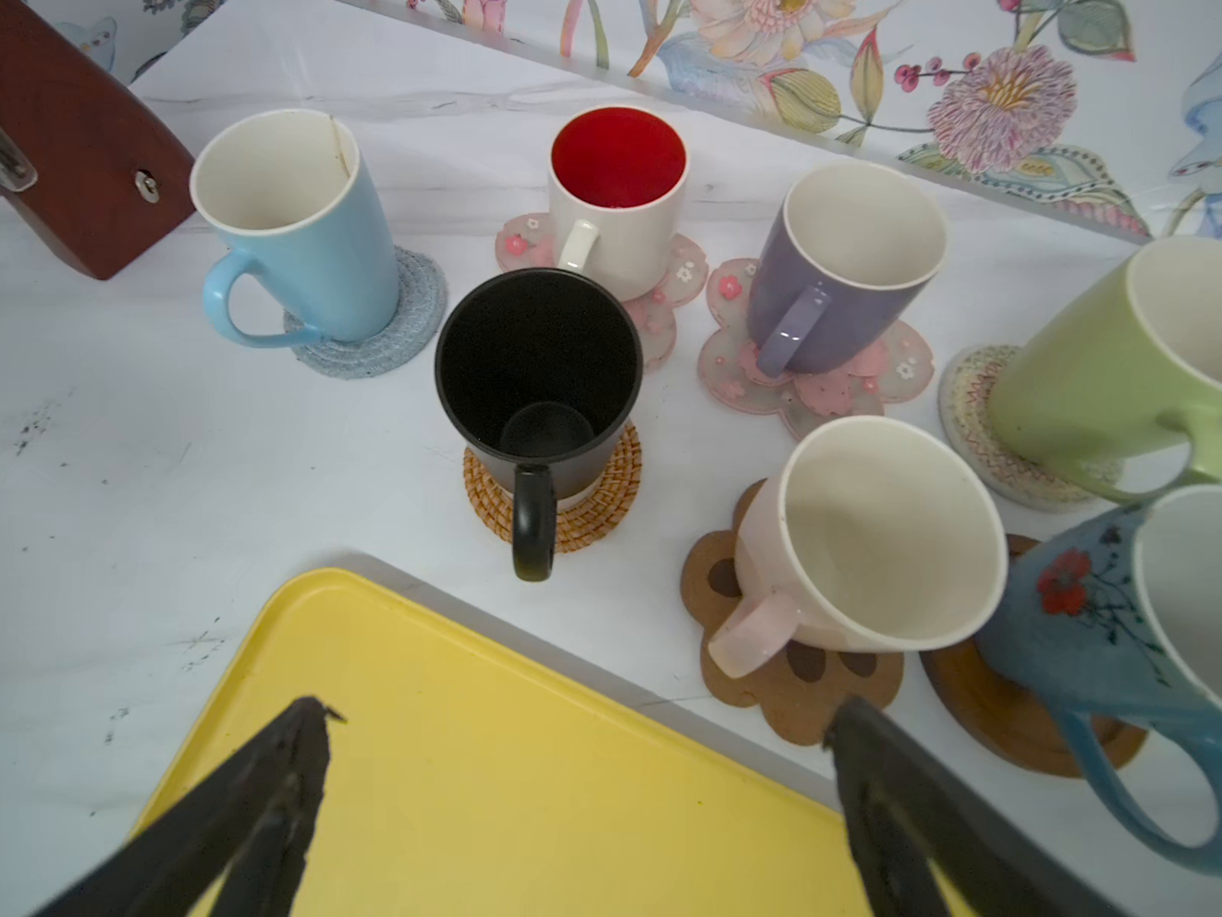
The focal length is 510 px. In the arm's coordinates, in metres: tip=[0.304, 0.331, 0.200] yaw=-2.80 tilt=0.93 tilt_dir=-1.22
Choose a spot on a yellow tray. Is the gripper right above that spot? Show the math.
Yellow tray: pixel (495, 763)
Where the gripper would land: (572, 713)
Gap right in the image ≈ -0.039 m
Gap up in the image ≈ -0.020 m
Image right, in the arm's axes = (cos(yaw), sin(yaw)) = (cos(-2.80), sin(-2.80)) = (-0.942, -0.335)
Image up, in the arm's axes = (-sin(yaw), cos(yaw)) = (0.335, -0.942)
Move = gap right * image right + gap up * image up = -0.039 * (-0.942, -0.335) + (-0.020) * (0.335, -0.942) = (0.030, 0.032) m
Goal = tip + move = (0.304, 0.331) + (0.030, 0.032) = (0.334, 0.363) m
Distance to move = sqrt(0.030^2 + 0.032^2) = 0.044 m
Lined up (within 0.02 m)? 0.044 >= 0.02, so no
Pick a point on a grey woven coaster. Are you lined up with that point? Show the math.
Grey woven coaster: pixel (407, 318)
Where the gripper would land: (572, 713)
Gap right in the image ≈ -0.111 m
Gap up in the image ≈ 0.226 m
Image right, in the arm's axes = (cos(yaw), sin(yaw)) = (cos(-2.80), sin(-2.80)) = (-0.942, -0.335)
Image up, in the arm's axes = (-sin(yaw), cos(yaw)) = (0.335, -0.942)
Move = gap right * image right + gap up * image up = -0.111 * (-0.942, -0.335) + 0.226 * (0.335, -0.942) = (0.180, -0.176) m
Goal = tip + move = (0.304, 0.331) + (0.180, -0.176) = (0.484, 0.155) m
Distance to move = sqrt(0.180^2 + (-0.176)^2) = 0.252 m
Lined up (within 0.02 m)? 0.252 >= 0.02, so no
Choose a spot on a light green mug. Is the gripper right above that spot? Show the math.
Light green mug: pixel (1146, 365)
Where the gripper would land: (572, 713)
Gap right in the image ≈ 0.251 m
Gap up in the image ≈ 0.124 m
Image right, in the arm's axes = (cos(yaw), sin(yaw)) = (cos(-2.80), sin(-2.80)) = (-0.942, -0.335)
Image up, in the arm's axes = (-sin(yaw), cos(yaw)) = (0.335, -0.942)
Move = gap right * image right + gap up * image up = 0.251 * (-0.942, -0.335) + 0.124 * (0.335, -0.942) = (-0.195, -0.201) m
Goal = tip + move = (0.304, 0.331) + (-0.195, -0.201) = (0.109, 0.130) m
Distance to move = sqrt((-0.195)^2 + (-0.201)^2) = 0.280 m
Lined up (within 0.02 m)? 0.280 >= 0.02, so no
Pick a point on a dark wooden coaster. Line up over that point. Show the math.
Dark wooden coaster: pixel (1003, 715)
Where the gripper would land: (572, 713)
Gap right in the image ≈ 0.212 m
Gap up in the image ≈ -0.003 m
Image right, in the arm's axes = (cos(yaw), sin(yaw)) = (cos(-2.80), sin(-2.80)) = (-0.942, -0.335)
Image up, in the arm's axes = (-sin(yaw), cos(yaw)) = (0.335, -0.942)
Move = gap right * image right + gap up * image up = 0.212 * (-0.942, -0.335) + (-0.003) * (0.335, -0.942) = (-0.201, -0.068) m
Goal = tip + move = (0.304, 0.331) + (-0.201, -0.068) = (0.103, 0.263) m
Distance to move = sqrt((-0.201)^2 + (-0.068)^2) = 0.212 m
Already lined up (within 0.02 m)? 0.212 >= 0.02, so no
